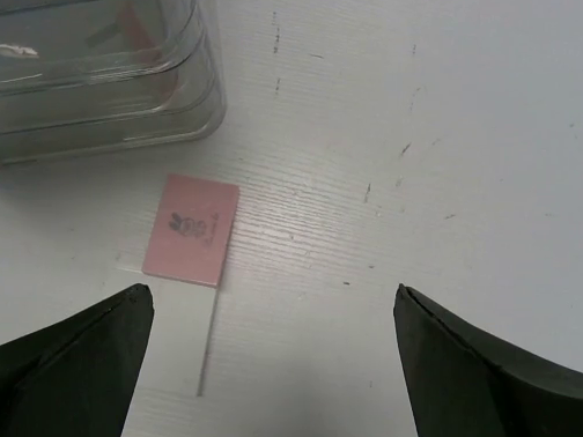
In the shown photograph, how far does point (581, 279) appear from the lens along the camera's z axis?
33.8 centimetres

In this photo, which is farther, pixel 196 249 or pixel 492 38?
pixel 492 38

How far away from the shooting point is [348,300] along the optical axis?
0.327 metres

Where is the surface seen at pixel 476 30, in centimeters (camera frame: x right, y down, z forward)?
(14.5, -14.8, 36.3)

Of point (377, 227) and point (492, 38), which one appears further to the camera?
point (492, 38)

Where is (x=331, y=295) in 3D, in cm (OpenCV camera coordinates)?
(2.9, 5.6, 32.7)

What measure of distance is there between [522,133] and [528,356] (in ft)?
1.014

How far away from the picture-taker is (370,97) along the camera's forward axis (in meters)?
0.351

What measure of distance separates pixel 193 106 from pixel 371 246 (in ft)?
0.518

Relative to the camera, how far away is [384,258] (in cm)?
33.3

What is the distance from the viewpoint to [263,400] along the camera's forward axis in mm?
313

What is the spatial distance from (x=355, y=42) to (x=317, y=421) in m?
0.285

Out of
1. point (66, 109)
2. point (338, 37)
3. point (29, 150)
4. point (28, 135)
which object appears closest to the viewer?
point (66, 109)

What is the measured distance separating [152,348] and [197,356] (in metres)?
0.032

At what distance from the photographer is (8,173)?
0.330 meters

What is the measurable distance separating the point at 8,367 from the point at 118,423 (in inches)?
2.01

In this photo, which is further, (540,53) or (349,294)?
(540,53)

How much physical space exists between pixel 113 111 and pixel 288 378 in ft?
0.693

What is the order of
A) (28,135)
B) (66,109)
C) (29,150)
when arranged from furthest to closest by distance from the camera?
1. (29,150)
2. (28,135)
3. (66,109)

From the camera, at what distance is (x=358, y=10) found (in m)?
0.361

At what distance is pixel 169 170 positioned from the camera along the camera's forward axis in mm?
336

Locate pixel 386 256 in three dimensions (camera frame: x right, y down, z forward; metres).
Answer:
(0.070, 0.028, 0.333)

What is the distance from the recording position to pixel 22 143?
0.302 m
